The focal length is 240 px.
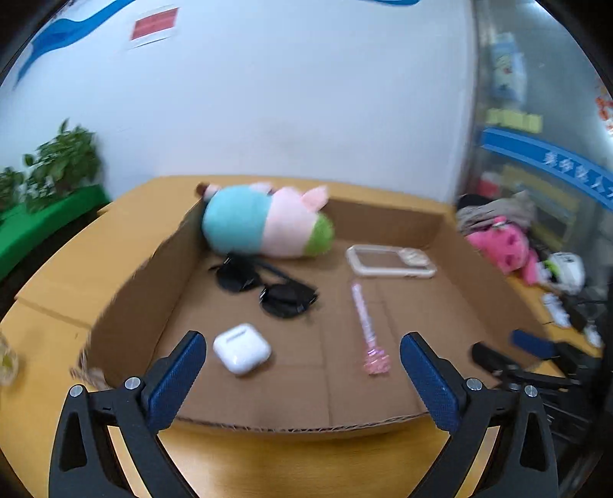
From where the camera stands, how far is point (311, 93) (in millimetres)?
688

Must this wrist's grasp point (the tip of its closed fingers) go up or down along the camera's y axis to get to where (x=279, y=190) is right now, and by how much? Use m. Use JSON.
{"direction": "up", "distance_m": 0.137}

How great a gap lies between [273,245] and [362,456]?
26.3 cm

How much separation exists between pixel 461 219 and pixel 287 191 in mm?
568

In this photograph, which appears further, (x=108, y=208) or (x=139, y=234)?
(x=108, y=208)

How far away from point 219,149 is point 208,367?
81.8 centimetres

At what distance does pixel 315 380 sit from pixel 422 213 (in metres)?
0.388

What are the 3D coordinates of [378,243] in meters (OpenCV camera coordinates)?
(0.148, -0.041, 0.444)

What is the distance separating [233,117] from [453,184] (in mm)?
1001

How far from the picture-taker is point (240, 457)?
12.6cm

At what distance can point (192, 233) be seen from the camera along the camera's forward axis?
28.1 centimetres

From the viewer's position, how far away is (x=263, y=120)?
729 mm

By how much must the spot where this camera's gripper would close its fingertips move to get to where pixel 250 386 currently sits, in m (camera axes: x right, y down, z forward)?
(-0.044, 0.068, 0.046)

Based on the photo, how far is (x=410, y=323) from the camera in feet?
0.855

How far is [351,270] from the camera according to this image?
0.343 metres

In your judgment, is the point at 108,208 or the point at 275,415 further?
the point at 108,208

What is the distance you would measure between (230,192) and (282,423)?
26.6 centimetres

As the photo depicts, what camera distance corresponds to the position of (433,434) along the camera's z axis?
14.5 centimetres

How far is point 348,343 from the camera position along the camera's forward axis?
23.0cm

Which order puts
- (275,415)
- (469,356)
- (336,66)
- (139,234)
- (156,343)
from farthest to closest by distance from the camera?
(336,66), (139,234), (469,356), (156,343), (275,415)

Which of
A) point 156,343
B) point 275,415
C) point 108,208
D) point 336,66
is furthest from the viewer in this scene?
point 336,66

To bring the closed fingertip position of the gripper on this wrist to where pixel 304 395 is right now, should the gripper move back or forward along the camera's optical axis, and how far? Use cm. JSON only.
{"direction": "forward", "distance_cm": 4.6}

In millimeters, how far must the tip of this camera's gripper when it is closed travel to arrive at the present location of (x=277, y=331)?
111

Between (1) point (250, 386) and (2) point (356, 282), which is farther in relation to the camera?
(2) point (356, 282)

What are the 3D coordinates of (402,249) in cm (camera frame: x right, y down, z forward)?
(17.9, -2.7, 39.9)

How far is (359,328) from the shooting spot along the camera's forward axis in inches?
9.78

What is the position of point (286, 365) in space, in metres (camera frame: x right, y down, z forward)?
(-0.015, 0.092, 0.200)
